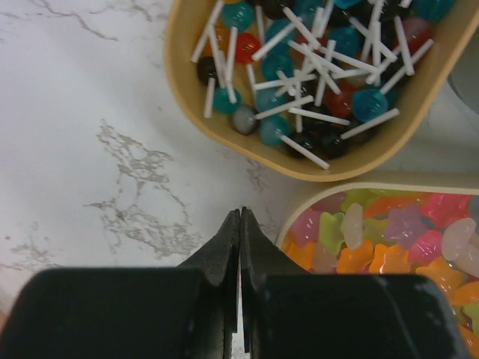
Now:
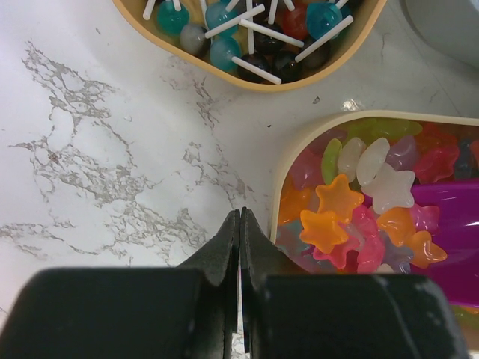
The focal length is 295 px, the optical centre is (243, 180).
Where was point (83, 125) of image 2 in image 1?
[146, 188]
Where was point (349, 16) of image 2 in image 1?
[395, 109]
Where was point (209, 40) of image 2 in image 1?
[259, 121]
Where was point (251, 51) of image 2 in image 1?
[298, 131]
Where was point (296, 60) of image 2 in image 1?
[342, 137]
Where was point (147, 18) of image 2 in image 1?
[208, 116]
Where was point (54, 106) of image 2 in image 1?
[121, 172]
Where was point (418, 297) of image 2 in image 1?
on the gripper
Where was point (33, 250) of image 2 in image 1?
hidden
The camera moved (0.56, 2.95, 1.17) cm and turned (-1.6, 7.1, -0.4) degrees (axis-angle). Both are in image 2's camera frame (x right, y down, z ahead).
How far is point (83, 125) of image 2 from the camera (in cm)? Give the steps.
Match in image 1: (146, 188)
Lens distortion: small
Without the rotation = (146, 188) rotated by (1.6, -7.1, 0.4) degrees = (104, 179)
Disparity in y = 179 - 125 = 54 px
Pixels from centre = 179 - 180 = -1 px
Depth = (focal length * move down - pixels from centre * move ahead) / disparity = (295 * 2.95 - (-1) * 1.17) / 54 = (870.25 - (-1.17)) / 54 = 871.42 / 54 = 16.1 cm
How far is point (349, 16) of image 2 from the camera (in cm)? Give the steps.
Match in image 1: (395, 109)
Lens distortion: small
Without the rotation = (395, 109) rotated by (1.6, -7.1, 0.4) degrees = (353, 105)
Disparity in y = 105 - 16 = 89 px
Pixels from centre = 105 - 180 = -75 px
Depth = (focal length * move down - pixels from centre * move ahead) / disparity = (295 * 2.95 - (-75) * 1.17) / 89 = (870.25 - (-87.75)) / 89 = 958 / 89 = 10.8 cm
